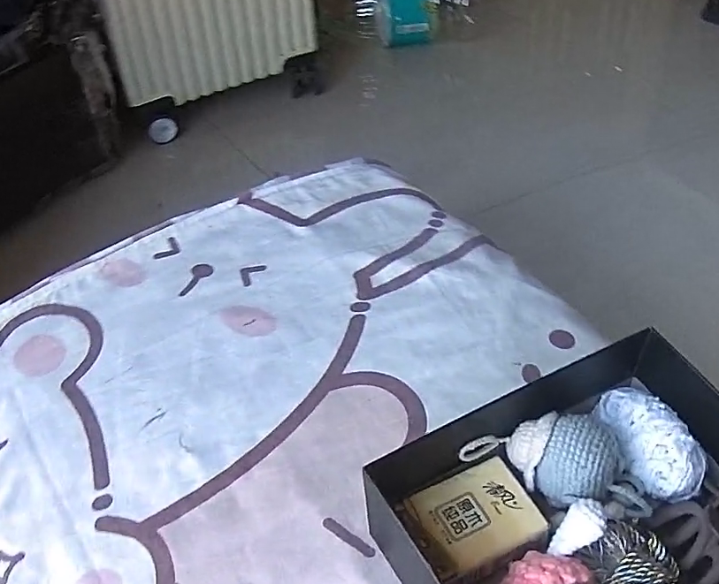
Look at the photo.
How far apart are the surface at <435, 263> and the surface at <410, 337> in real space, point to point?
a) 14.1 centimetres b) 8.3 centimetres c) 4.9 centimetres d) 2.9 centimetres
b) 8.3 centimetres
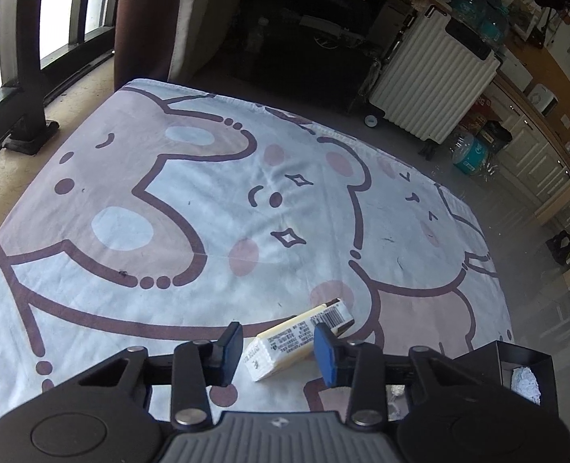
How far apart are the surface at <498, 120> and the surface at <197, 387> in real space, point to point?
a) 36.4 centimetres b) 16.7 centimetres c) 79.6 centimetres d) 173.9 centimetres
d) 173.9 centimetres
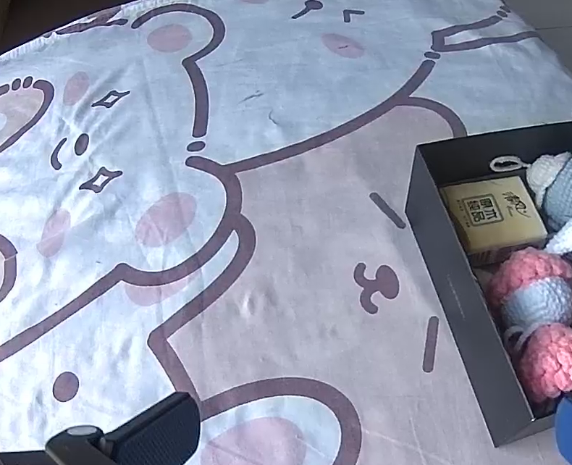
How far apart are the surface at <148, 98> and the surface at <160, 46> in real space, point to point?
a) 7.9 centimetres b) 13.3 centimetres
a) 7.9 centimetres
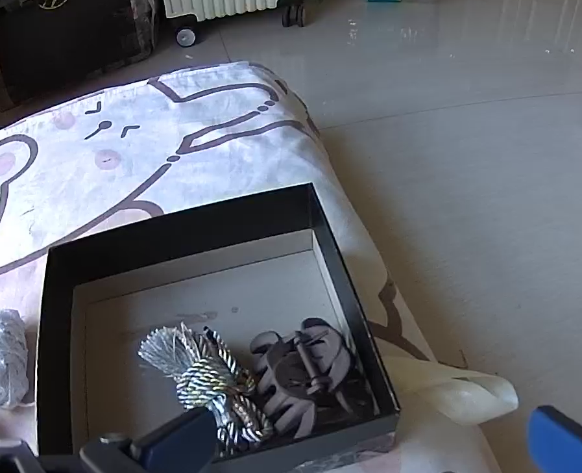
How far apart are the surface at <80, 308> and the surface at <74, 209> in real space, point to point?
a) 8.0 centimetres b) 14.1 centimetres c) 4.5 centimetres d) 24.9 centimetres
b) 14.1 centimetres
